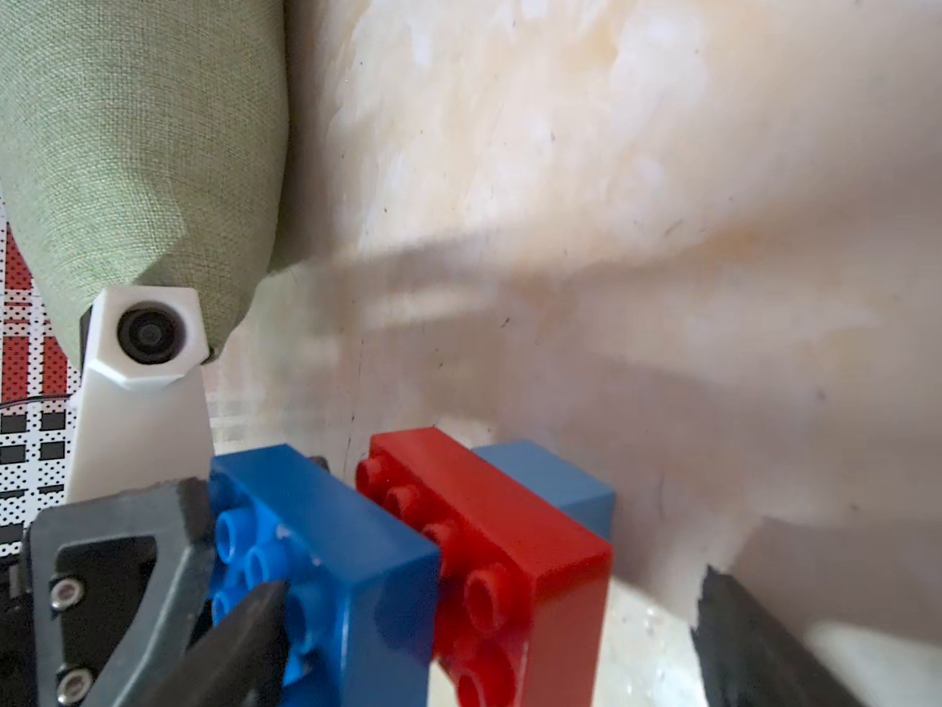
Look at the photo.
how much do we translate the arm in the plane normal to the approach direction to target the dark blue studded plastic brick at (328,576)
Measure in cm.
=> 2.5 left and 1.8 up
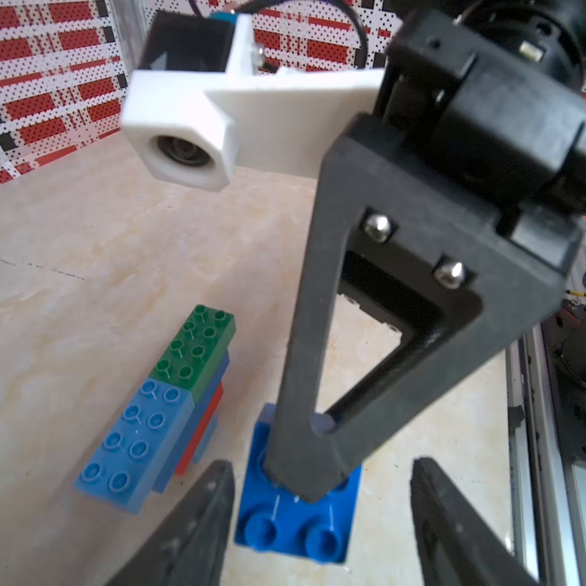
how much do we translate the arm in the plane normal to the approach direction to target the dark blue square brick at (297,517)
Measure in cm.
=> 0.7 left and 0.8 down
